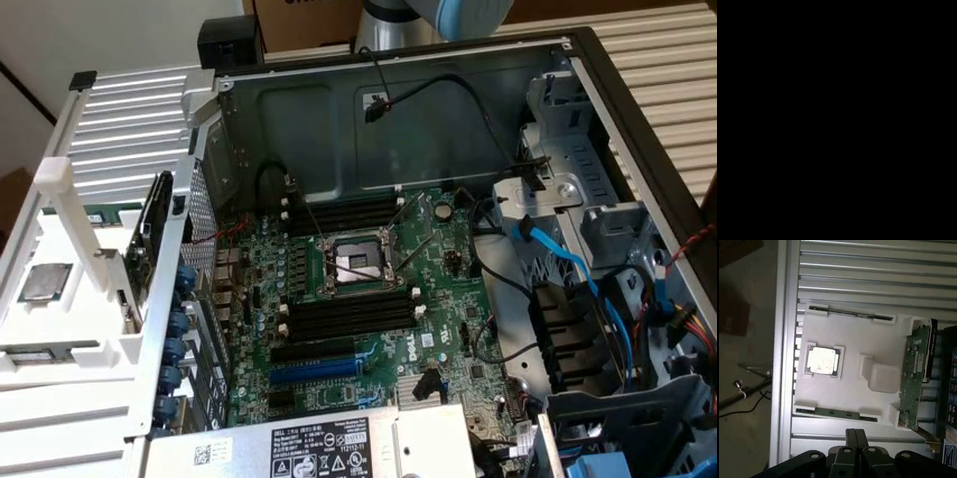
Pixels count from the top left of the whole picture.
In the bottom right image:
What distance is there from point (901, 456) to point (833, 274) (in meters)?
0.312

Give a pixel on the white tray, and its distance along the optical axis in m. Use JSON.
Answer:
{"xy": [851, 338], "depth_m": 0.333}

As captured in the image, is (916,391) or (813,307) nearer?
(916,391)

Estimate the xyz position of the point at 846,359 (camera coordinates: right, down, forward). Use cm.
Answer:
(1.5, 0.1, 33.4)

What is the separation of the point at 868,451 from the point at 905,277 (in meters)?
0.318

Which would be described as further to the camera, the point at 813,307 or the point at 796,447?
the point at 796,447

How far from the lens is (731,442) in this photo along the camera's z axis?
1.240 meters

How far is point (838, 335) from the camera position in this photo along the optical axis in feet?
1.094

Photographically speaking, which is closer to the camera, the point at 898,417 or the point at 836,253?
the point at 898,417

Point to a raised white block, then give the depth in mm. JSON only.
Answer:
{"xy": [882, 377], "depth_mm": 193}

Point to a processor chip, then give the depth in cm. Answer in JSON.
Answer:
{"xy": [823, 361], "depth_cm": 32.2}

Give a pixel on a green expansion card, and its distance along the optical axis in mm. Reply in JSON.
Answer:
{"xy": [918, 373], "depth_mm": 271}

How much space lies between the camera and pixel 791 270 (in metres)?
0.337

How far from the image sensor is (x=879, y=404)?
33.8cm

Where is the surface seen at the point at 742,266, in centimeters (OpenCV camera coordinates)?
(-58.0, -56.8, 119.4)

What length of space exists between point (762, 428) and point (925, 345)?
1.220m

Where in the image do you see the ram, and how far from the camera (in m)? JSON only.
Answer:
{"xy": [836, 412], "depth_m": 0.330}

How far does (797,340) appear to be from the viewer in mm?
341

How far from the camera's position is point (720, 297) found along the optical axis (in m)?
0.902

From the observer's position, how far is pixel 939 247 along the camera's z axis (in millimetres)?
335

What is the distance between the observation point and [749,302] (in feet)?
3.931

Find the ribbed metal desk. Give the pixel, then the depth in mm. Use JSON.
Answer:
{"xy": [891, 269], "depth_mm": 337}

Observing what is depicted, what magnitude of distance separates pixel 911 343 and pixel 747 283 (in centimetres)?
119.6
